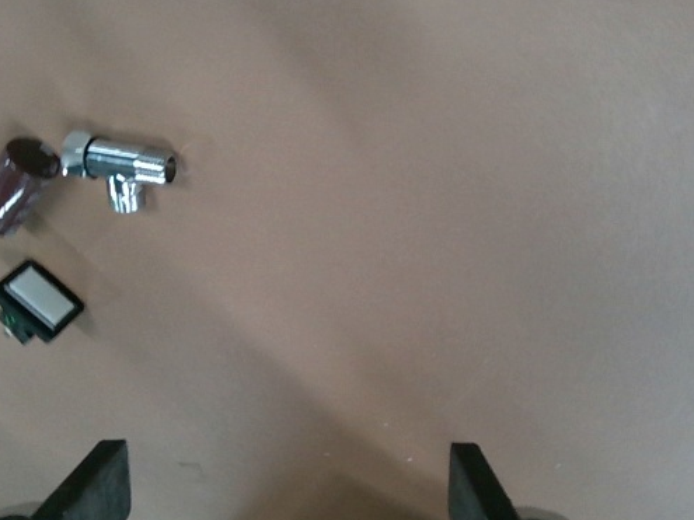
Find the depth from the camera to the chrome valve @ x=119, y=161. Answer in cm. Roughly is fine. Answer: Close to 28 cm.
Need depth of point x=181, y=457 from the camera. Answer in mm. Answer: Roughly 429 mm from the viewpoint.
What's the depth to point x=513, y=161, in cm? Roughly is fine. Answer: Roughly 26 cm from the viewpoint.
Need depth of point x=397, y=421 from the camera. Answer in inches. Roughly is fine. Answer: 14 in, roughly.
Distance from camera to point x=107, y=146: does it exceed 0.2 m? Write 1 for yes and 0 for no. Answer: 1
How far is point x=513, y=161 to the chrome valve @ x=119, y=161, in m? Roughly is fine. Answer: The distance is about 0.20 m.
